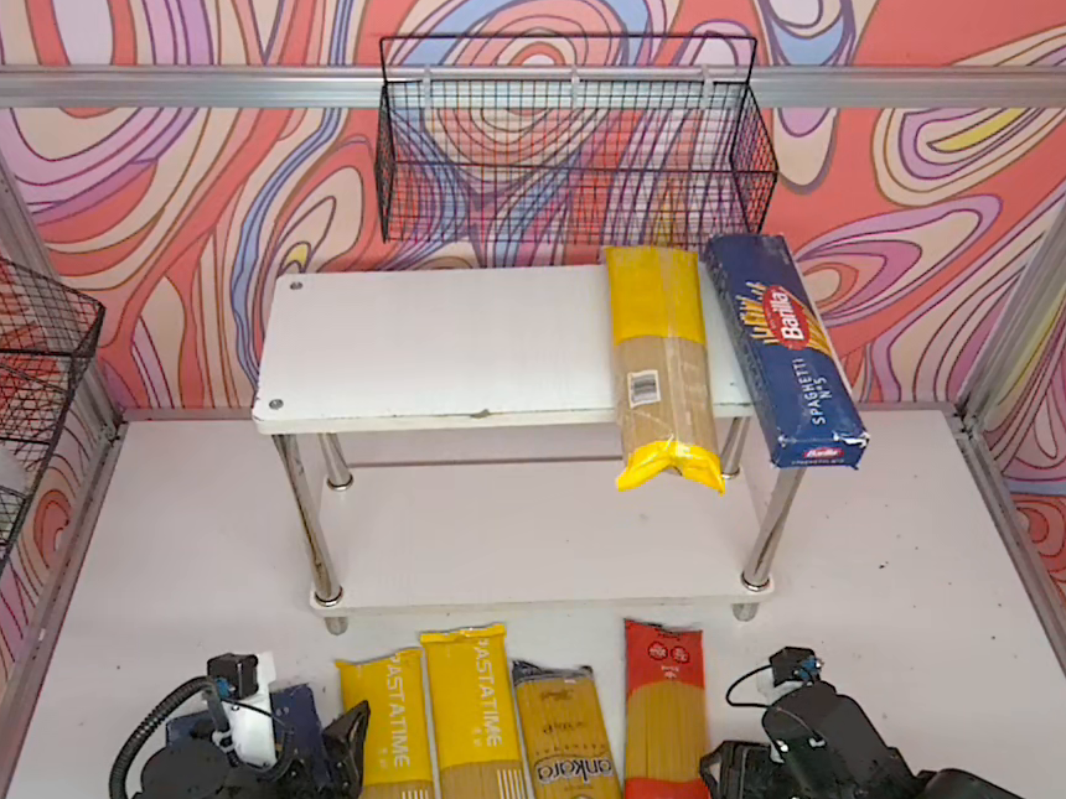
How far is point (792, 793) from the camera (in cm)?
70.3
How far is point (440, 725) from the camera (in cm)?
92.9
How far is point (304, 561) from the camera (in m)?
0.911
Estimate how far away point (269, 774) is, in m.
0.679
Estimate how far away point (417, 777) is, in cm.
89.4
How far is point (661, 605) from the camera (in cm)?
97.9
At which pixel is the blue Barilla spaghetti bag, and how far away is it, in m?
(816, 431), 0.689 m
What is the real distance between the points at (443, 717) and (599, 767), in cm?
16.6
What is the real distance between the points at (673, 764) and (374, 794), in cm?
29.2
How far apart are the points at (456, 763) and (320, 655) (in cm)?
20.9
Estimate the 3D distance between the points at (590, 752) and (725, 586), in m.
0.236
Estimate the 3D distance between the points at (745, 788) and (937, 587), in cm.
47.4
